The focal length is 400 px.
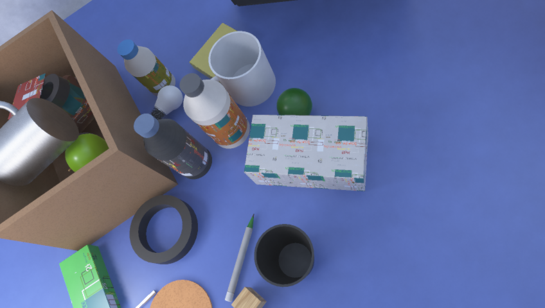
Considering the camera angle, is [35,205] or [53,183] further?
[53,183]

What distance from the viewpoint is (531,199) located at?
0.536 metres

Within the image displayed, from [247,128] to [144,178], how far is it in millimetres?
182

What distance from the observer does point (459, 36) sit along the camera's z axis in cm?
63.9

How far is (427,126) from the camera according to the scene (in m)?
0.604

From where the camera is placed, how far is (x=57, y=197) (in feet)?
1.734

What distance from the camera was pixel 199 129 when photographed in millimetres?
700

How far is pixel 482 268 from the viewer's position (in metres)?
0.523

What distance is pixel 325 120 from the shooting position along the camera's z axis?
0.573 meters

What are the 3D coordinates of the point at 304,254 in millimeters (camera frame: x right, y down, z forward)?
(46, 146, 581)

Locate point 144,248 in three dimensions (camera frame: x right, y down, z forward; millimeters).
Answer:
(-199, 147, 624)

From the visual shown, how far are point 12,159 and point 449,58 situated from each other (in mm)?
666

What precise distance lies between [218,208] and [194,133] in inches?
5.73

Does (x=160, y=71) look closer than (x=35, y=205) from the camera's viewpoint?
No

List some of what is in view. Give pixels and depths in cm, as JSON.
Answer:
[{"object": "cup", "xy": [284, 255], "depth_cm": 58.7}, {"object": "mug", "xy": [238, 61], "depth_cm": 70.0}, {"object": "bottle", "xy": [214, 111], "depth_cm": 56.3}, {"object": "box", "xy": [308, 151], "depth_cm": 56.4}]

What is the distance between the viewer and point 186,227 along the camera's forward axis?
618 mm

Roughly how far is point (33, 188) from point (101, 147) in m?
0.141

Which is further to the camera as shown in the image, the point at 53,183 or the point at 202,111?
the point at 53,183
